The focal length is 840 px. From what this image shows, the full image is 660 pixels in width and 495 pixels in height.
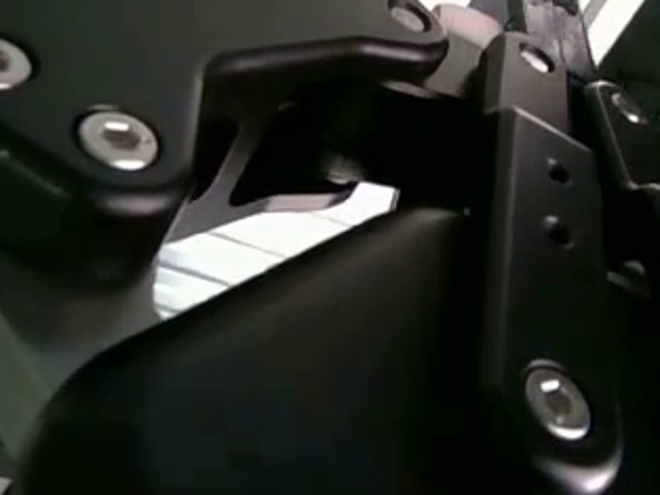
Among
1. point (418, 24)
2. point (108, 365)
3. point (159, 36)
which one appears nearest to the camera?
point (108, 365)

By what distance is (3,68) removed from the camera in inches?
3.12

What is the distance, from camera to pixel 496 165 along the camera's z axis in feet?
0.31

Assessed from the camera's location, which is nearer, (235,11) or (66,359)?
(66,359)

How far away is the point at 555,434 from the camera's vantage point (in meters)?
0.07

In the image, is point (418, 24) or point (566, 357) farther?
point (418, 24)

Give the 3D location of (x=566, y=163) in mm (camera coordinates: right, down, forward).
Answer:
(29, -10, 101)

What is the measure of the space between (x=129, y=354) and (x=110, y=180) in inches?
0.62

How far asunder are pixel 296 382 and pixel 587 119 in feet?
0.24

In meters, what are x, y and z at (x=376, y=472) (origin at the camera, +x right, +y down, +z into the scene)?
(0.004, 0.018, 0.068)

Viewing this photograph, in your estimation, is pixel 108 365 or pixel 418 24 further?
pixel 418 24

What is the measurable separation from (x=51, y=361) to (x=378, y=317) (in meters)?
0.03

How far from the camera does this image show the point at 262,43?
0.323 feet

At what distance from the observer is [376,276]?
0.275ft

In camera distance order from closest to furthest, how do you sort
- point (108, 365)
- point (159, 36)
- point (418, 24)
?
point (108, 365) → point (159, 36) → point (418, 24)

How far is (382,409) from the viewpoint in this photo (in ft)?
0.24

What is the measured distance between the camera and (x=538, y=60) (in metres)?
0.13

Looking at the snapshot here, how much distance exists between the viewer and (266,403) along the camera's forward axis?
0.226 feet

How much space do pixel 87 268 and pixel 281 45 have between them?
0.121 feet

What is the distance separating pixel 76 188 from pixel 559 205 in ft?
0.17

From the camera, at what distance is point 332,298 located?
80 mm

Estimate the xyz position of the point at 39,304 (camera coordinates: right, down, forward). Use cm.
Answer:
(-2.5, 0.5, 7.8)

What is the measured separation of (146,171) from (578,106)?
0.251ft
